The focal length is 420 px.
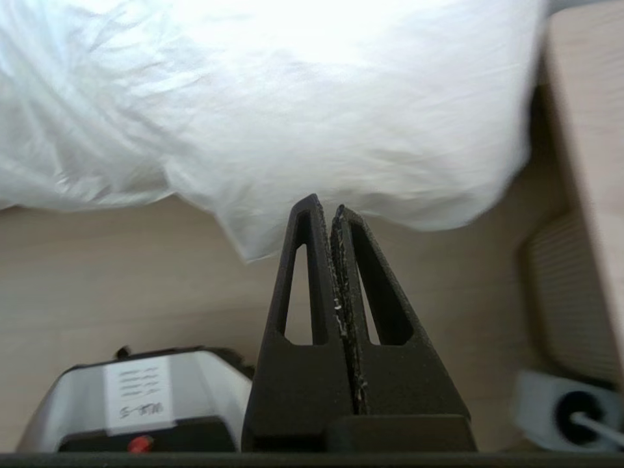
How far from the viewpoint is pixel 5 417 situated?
887 millimetres

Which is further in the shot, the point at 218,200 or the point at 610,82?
the point at 218,200

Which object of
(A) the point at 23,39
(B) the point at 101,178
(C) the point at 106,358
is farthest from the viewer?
(C) the point at 106,358

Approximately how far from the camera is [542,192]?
32.59 inches

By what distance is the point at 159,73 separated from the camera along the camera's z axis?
1.191ft

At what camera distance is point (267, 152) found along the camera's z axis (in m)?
0.386

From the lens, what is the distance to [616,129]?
34.0 cm

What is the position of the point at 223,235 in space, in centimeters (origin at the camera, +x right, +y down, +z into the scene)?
(-18.9, 0.4, 89.8)

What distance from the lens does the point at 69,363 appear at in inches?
35.17

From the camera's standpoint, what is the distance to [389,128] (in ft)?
1.154

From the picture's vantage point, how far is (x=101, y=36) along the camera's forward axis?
354 mm

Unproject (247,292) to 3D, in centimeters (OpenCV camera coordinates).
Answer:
(-13.4, 12.2, 87.1)

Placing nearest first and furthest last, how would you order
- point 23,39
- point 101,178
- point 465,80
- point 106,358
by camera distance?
1. point 465,80
2. point 23,39
3. point 101,178
4. point 106,358

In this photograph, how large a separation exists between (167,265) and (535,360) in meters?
0.744

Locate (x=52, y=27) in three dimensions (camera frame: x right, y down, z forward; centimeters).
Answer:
(-22.5, -17.9, 36.0)

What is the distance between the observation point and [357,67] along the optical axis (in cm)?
32.7

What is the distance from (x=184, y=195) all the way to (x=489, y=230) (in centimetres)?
59.5

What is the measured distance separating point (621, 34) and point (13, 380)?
45.87 inches

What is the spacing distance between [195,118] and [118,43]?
8.7 centimetres

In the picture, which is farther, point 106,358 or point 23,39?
point 106,358

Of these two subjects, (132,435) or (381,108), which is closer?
(381,108)

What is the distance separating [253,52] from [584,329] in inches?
21.36

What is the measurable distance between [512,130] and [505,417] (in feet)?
1.983
